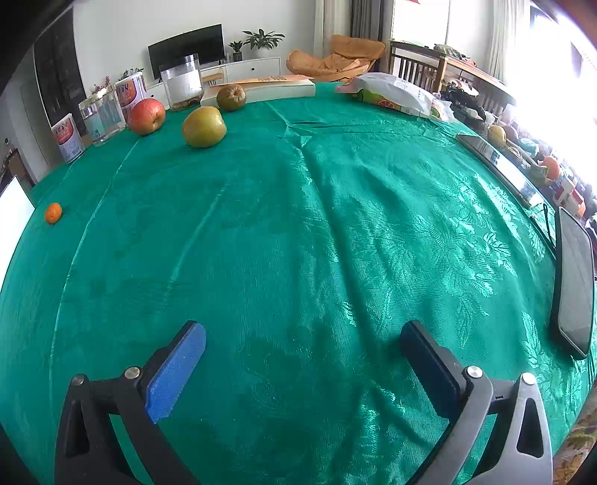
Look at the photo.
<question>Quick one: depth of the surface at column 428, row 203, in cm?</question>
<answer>About 17 centimetres from the camera.</answer>
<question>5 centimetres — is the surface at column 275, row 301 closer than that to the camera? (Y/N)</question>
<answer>N</answer>
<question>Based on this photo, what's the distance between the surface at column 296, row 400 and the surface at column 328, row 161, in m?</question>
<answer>roughly 0.19 metres</answer>
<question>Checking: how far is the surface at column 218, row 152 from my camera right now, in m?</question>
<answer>Maybe 0.22 metres.</answer>
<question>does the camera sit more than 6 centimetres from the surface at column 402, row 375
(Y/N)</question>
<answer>Y</answer>
